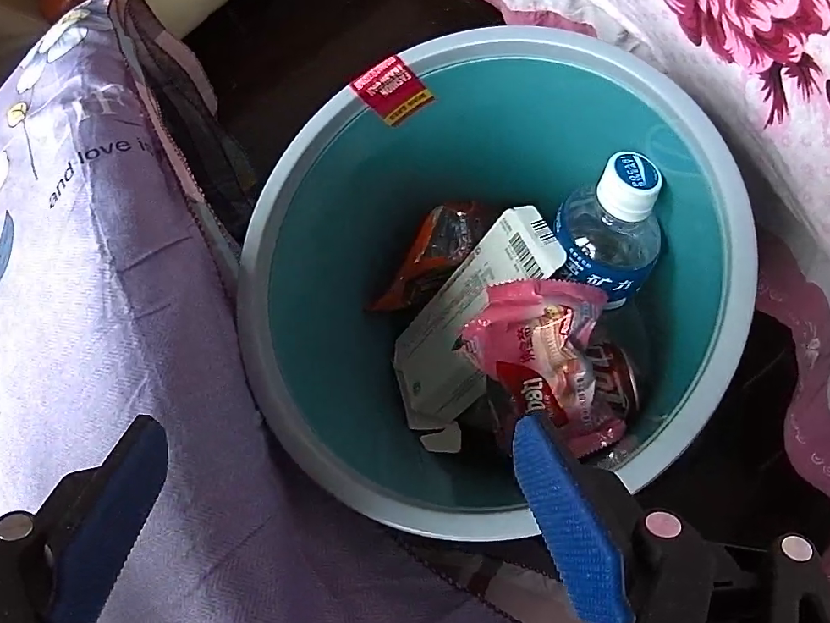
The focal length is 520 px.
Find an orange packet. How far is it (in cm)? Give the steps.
Pixel: (435, 252)
Endpoints: (388, 311), (473, 201)
Apparent span = sqrt((473 - 388)**2 + (311 - 201)**2) = 139 px
Real span ~ 9.0 cm
Distance = focal length * real span / apparent span = 520 * 9.0 / 139 = 33.7 cm
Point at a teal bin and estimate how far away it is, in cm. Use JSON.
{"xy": [304, 265], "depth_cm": 28.5}
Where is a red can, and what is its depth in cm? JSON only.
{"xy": [617, 383], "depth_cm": 27.8}
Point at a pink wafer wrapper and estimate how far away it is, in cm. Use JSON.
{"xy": [549, 362], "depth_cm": 25.3}
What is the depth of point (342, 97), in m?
0.265
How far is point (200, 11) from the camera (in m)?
0.910
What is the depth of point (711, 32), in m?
0.190
